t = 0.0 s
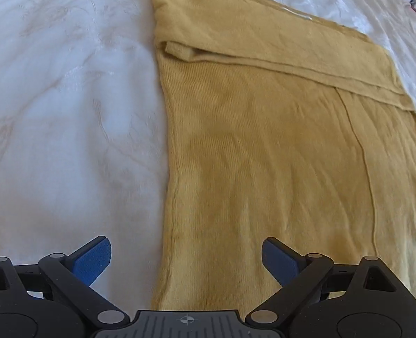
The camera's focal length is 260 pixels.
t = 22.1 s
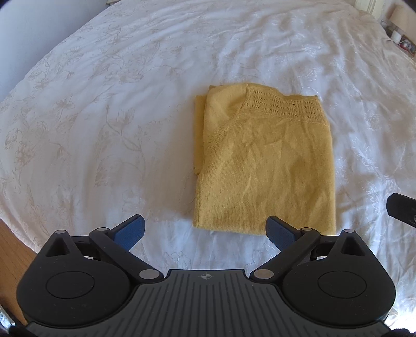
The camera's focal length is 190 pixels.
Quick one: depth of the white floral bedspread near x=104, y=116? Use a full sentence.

The camera depth at the white floral bedspread near x=104, y=116 is 31.0 cm.

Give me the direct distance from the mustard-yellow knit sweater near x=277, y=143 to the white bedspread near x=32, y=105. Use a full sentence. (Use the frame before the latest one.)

The distance from the mustard-yellow knit sweater near x=277, y=143 to the white bedspread near x=32, y=105 is 20.8 cm.

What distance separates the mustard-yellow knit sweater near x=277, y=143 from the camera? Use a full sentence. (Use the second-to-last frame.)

The mustard-yellow knit sweater near x=277, y=143 sits 22.0 cm from the camera.

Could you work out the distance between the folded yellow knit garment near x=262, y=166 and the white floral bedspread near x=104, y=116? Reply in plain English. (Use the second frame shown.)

Straight-line distance, the folded yellow knit garment near x=262, y=166 to the white floral bedspread near x=104, y=116: 28.2 cm.

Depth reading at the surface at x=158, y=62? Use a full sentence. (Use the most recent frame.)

Relative to the camera, the surface at x=158, y=62 sits at a depth of 36.9 cm.

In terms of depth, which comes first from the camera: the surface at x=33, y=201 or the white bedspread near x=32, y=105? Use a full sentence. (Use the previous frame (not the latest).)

Of the surface at x=33, y=201 and the white bedspread near x=32, y=105, nearest the camera position is the surface at x=33, y=201.

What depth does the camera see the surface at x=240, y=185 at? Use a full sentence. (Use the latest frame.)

In camera coordinates, the surface at x=240, y=185 has a depth of 23.0 cm.

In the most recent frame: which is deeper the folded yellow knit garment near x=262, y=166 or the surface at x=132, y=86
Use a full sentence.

As for the folded yellow knit garment near x=262, y=166 and the surface at x=132, y=86, the farther away is the surface at x=132, y=86.

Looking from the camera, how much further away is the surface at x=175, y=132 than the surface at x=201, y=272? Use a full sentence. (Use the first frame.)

Seen from the camera, the surface at x=175, y=132 lies further off than the surface at x=201, y=272 by about 3.8 cm.

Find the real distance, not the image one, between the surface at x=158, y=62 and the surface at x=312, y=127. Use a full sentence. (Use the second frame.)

The segment joining the surface at x=158, y=62 and the surface at x=312, y=127 has a length of 33.6 cm.

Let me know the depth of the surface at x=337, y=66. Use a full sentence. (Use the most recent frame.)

Along the camera's viewing axis, the surface at x=337, y=66 is 35.7 cm out.

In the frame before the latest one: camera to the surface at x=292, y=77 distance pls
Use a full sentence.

The surface at x=292, y=77 appears at a camera distance of 26.3 cm.

